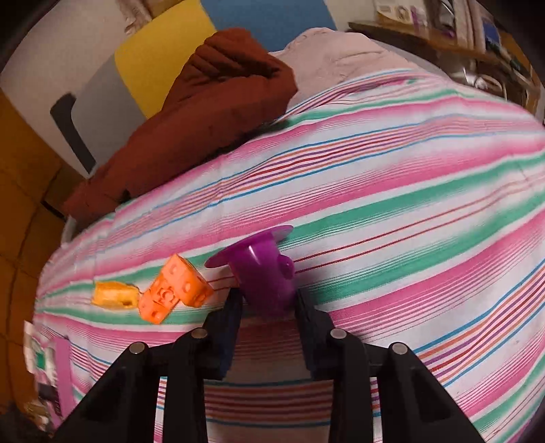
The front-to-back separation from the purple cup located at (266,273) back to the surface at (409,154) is 3 cm.
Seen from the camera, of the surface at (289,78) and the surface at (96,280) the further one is the surface at (96,280).
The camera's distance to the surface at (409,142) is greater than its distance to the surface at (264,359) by 3 cm.
